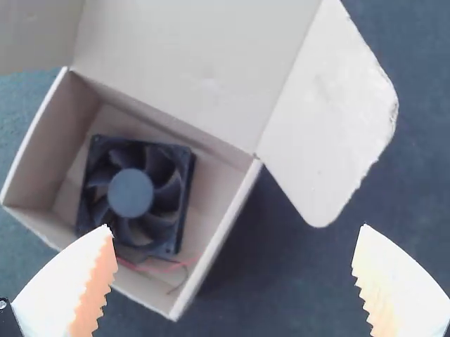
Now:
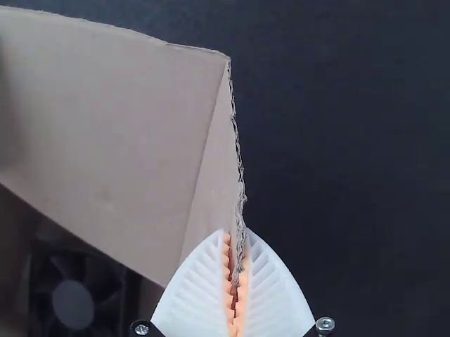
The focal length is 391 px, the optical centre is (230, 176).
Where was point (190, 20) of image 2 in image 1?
out of view
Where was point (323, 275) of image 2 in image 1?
hidden
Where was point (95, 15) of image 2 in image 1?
out of view
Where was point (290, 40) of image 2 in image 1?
out of view
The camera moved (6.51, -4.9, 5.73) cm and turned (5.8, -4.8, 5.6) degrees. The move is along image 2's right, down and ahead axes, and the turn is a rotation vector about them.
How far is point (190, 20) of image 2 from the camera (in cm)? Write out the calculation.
Match in image 1: out of view, so can't triangulate
Estimated depth ≈ 34.0 cm
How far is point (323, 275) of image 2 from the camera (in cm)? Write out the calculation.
Match in image 1: hidden, so can't triangulate
Estimated depth ≈ 27.3 cm
